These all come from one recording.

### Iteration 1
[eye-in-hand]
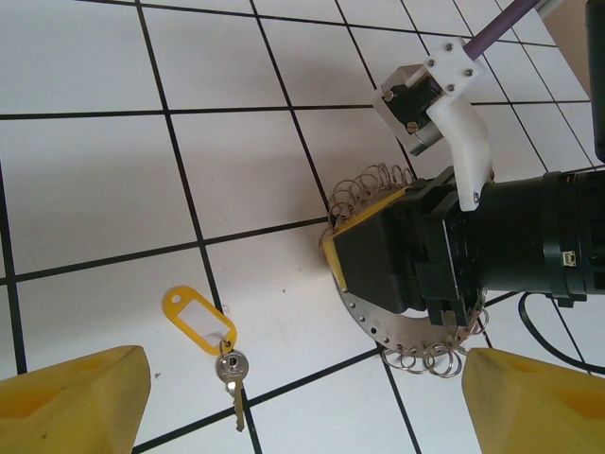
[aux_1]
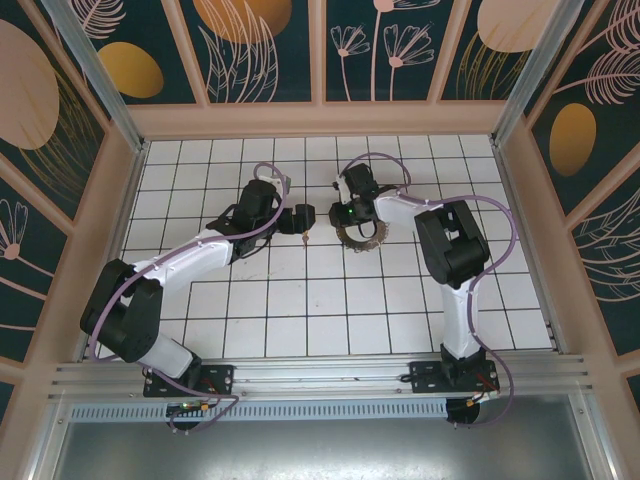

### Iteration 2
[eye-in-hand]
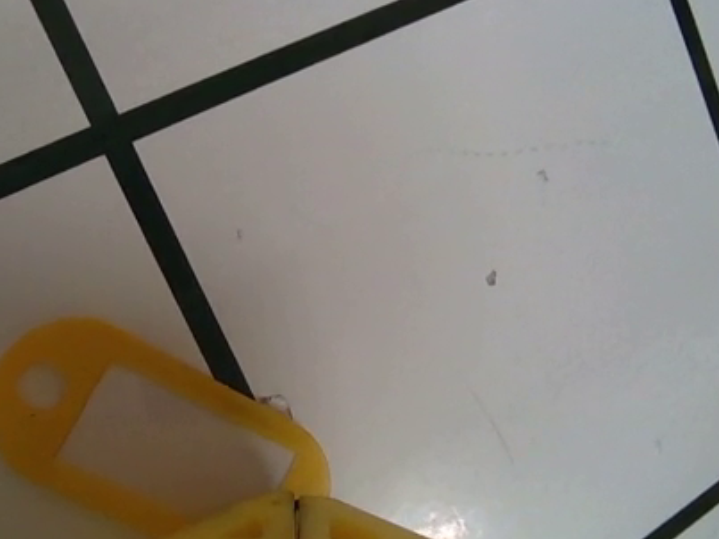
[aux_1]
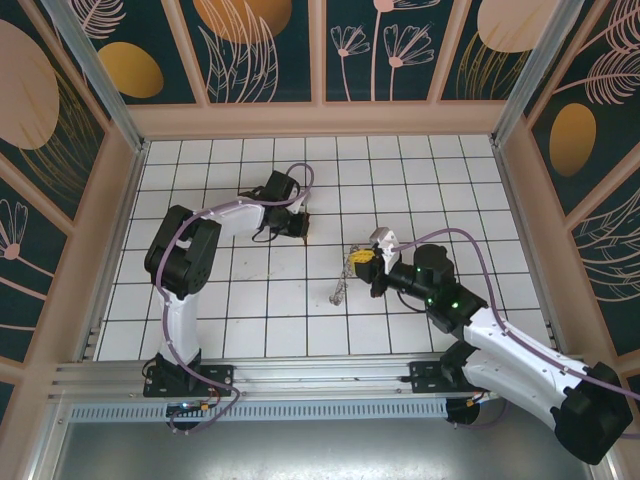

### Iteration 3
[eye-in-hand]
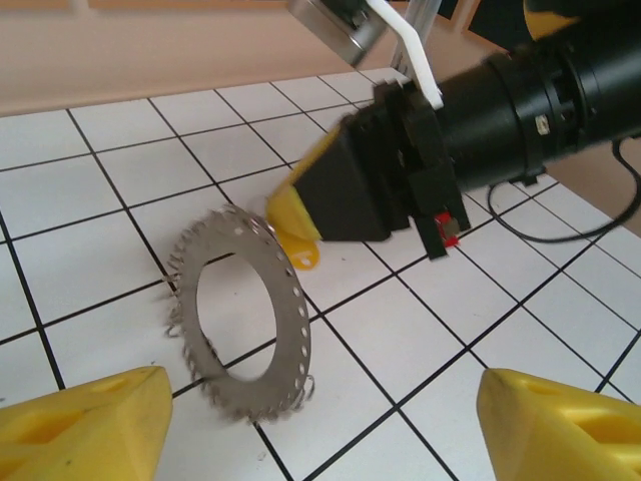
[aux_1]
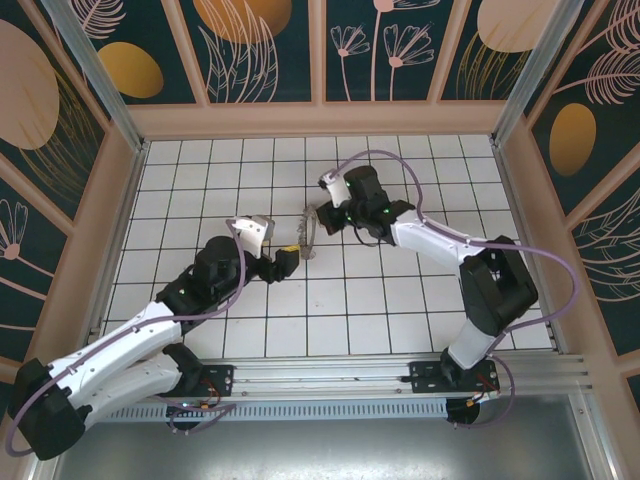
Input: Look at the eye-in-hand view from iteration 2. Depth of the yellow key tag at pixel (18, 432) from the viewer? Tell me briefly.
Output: Roughly 8.6 cm.
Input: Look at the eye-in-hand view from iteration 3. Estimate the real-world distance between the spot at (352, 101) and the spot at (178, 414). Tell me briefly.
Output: Just about 55.0 cm.
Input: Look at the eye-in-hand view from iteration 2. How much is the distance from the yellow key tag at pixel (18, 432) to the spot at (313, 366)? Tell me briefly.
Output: Estimated: 4.1 cm.
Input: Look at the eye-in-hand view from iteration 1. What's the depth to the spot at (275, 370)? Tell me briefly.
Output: Estimated at 22.7 cm.
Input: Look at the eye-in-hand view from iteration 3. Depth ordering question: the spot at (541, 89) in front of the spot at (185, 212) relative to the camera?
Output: Yep.
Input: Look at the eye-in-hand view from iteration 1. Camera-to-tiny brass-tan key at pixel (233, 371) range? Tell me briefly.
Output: Its depth is about 21.6 cm.
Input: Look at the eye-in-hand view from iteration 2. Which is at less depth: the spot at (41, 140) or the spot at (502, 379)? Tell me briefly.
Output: The spot at (41, 140) is closer to the camera.
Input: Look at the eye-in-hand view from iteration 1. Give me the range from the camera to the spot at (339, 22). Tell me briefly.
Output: Around 37.8 cm.
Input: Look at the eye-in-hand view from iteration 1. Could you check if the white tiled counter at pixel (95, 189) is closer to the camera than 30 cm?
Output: Yep.
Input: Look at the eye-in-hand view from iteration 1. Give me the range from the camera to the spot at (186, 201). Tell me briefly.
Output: 24.5 cm from the camera.
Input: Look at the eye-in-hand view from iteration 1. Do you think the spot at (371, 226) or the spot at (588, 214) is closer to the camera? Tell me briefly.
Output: The spot at (588, 214) is in front.
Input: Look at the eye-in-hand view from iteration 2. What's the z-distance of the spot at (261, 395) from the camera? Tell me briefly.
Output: 9.9 cm, roughly.
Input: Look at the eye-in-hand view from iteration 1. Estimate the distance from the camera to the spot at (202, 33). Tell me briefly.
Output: About 30.4 cm.
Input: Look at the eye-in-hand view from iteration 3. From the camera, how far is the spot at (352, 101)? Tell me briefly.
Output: About 66.5 cm from the camera.
